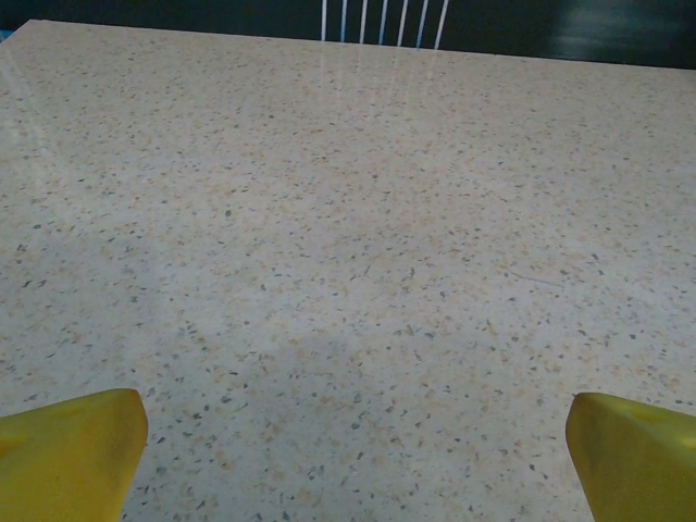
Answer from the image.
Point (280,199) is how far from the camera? 0.256 m.
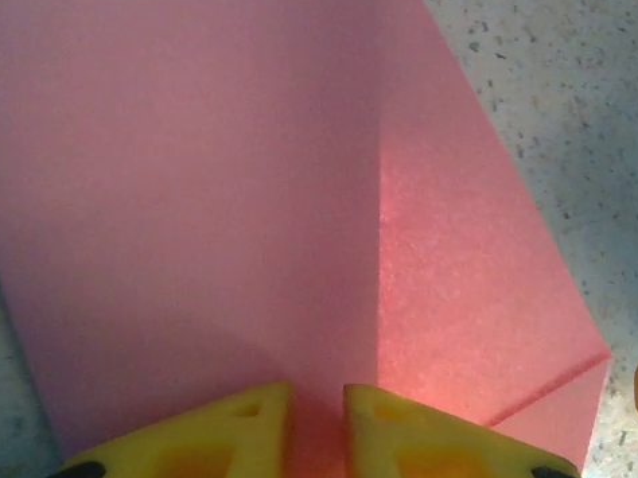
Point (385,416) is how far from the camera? 0.081 m.
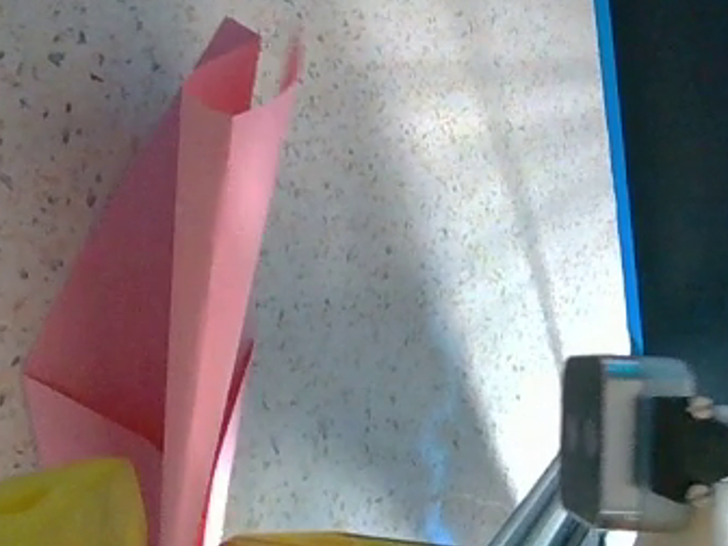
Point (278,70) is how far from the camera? 0.275 m.
